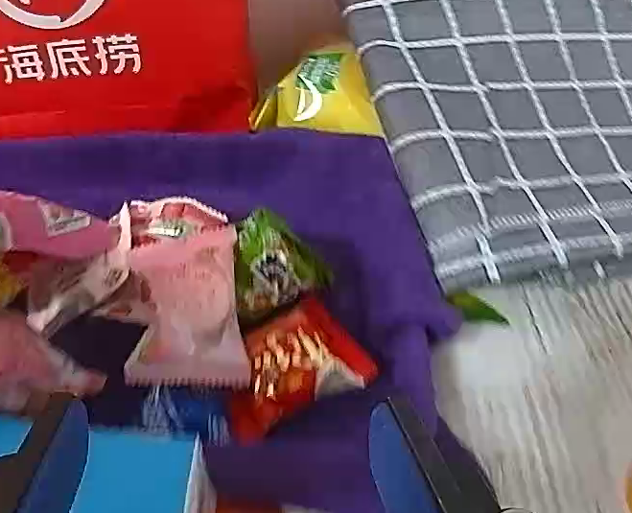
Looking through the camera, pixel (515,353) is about 30 centimeters away.
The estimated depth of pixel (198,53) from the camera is 33 centimeters.
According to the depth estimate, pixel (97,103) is 35 centimeters from the camera.
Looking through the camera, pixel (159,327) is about 25 centimeters away.
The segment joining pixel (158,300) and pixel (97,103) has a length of 17 centimeters.
